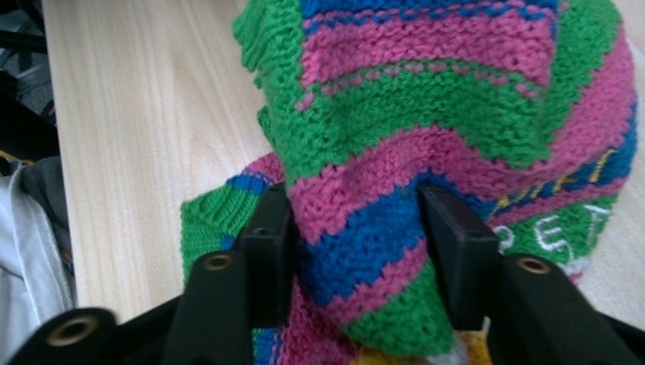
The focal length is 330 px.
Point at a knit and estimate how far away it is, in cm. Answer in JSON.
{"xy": [425, 152], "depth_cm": 8.9}
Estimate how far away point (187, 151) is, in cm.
14.3
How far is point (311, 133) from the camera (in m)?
0.07
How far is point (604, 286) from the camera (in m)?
0.10
